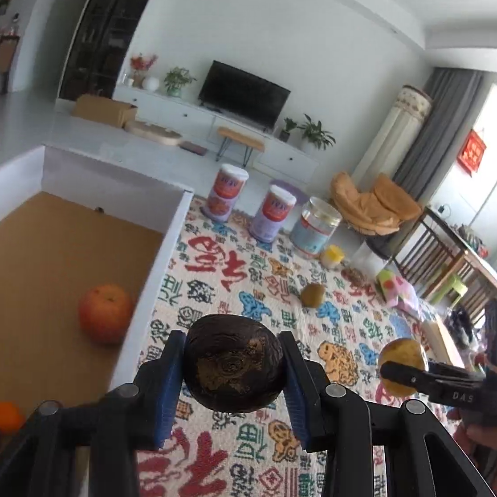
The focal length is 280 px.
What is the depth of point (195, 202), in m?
0.630
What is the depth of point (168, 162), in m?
2.075
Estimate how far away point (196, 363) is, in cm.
10.0
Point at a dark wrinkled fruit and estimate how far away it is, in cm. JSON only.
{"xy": [234, 363], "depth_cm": 9.6}
